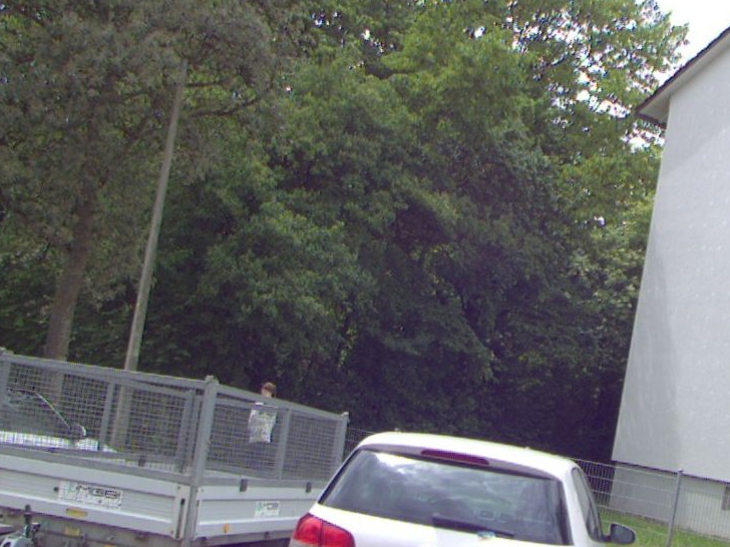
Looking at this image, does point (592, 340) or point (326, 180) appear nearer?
point (326, 180)

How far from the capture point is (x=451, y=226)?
20664 millimetres

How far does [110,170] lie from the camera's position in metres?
13.3

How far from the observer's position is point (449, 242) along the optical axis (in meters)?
21.8

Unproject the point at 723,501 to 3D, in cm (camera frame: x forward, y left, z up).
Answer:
(1922, -732, -443)

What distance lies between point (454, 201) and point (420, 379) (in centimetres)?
423

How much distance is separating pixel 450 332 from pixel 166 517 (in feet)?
52.6

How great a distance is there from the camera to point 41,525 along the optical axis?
6.13 meters

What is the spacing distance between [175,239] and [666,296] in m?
10.7

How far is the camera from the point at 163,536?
19.2 ft

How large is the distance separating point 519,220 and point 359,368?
520 centimetres

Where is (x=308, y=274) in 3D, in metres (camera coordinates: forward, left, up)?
(18.13, 0.98, -0.03)

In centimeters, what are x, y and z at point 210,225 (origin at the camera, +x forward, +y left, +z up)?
(1954, 288, 82)

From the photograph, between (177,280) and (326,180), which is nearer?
(177,280)

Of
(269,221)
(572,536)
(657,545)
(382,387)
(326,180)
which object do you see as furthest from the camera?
(382,387)

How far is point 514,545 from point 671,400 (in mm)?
17653

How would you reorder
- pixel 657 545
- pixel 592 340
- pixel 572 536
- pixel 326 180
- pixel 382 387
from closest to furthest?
pixel 572 536 < pixel 657 545 < pixel 326 180 < pixel 382 387 < pixel 592 340

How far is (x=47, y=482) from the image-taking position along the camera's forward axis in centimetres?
615

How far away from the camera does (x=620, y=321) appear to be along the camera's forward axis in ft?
80.0

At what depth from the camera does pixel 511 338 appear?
77.3 ft

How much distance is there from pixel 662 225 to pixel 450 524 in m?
19.3

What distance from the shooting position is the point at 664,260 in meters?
22.3

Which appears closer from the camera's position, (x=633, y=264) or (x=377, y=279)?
(x=377, y=279)
